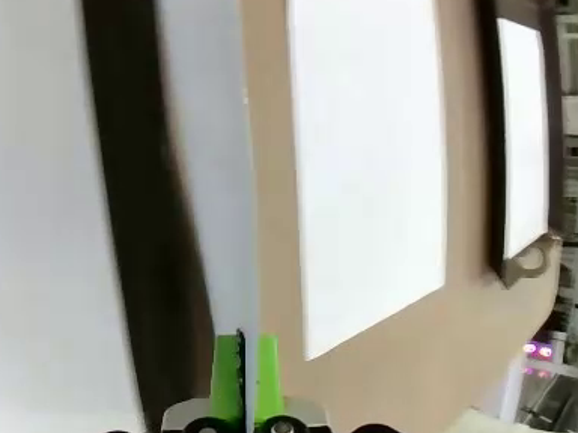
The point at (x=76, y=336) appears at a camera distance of 244 mm.
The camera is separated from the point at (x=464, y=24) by 535 mm.
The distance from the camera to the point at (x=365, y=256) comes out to 425 mm.
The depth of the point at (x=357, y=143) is 404 mm.
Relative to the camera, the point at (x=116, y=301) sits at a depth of 259 mm.
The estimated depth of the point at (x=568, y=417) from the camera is 2401 mm.
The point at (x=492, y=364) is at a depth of 700 mm.
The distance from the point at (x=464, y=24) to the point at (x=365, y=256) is 287 mm.
